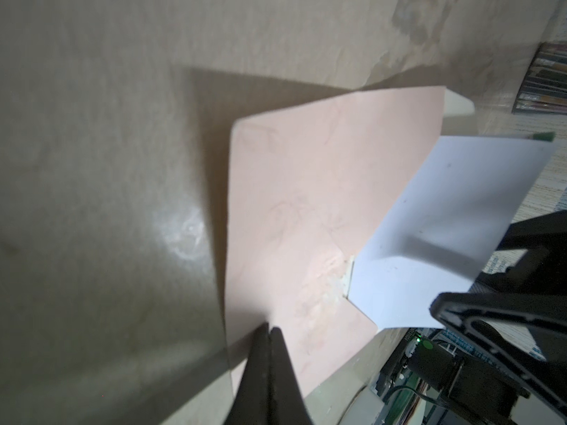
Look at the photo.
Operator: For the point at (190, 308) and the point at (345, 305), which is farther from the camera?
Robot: The point at (345, 305)
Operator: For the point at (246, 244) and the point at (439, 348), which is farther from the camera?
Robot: The point at (439, 348)
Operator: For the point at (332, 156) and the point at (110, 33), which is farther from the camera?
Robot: The point at (332, 156)
